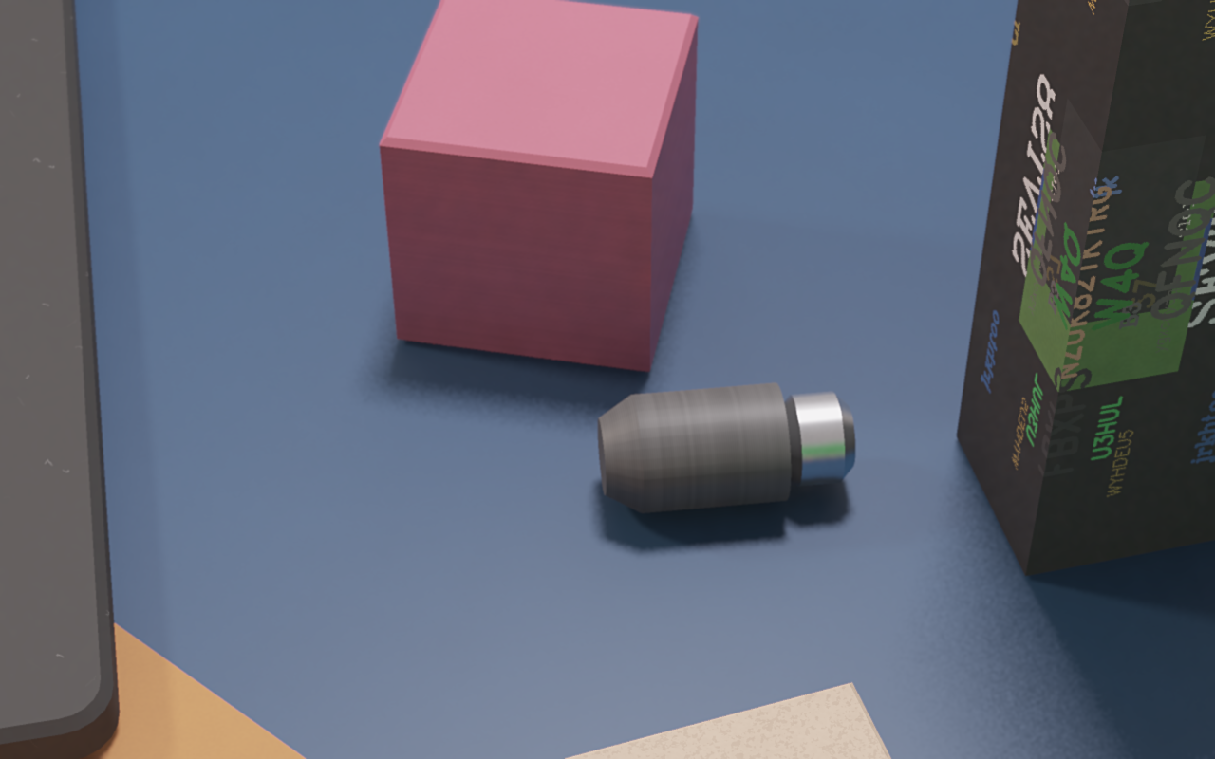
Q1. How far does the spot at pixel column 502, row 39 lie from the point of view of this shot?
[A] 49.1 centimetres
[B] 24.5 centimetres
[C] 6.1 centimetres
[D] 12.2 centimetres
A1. A

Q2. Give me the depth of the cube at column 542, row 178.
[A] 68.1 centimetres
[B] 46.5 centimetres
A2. B

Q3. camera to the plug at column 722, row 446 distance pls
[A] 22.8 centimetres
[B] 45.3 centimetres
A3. B

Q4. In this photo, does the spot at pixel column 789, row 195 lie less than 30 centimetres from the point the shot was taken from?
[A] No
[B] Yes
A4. A

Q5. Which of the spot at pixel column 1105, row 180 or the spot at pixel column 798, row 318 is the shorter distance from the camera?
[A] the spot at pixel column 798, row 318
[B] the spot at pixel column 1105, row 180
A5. B

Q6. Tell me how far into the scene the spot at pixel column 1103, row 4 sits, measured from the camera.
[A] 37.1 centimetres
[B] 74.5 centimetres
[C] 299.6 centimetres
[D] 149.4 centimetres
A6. A

